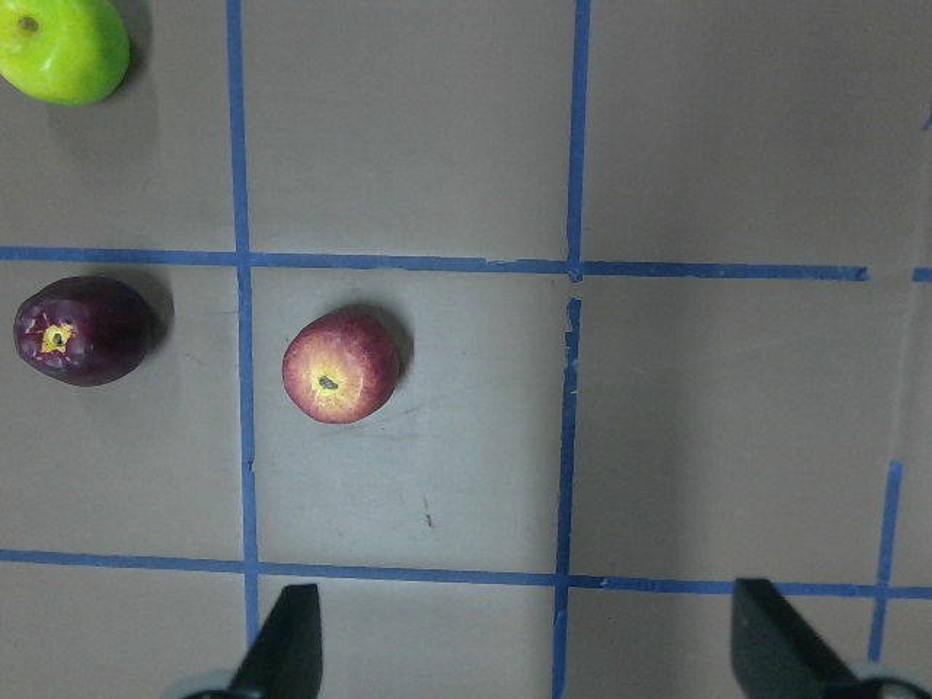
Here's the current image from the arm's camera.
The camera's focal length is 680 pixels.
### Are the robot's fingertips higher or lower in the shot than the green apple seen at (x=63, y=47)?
Lower.

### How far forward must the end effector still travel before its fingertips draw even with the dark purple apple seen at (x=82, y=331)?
About 0.276 m.

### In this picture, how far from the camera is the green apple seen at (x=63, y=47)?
About 0.421 m.

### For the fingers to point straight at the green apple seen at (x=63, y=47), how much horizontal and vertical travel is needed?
Left by 0.270 m, up by 0.218 m.

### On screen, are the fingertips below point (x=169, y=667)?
No.

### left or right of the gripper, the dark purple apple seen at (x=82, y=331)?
Left.

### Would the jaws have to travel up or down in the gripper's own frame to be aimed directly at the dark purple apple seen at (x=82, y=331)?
Up.

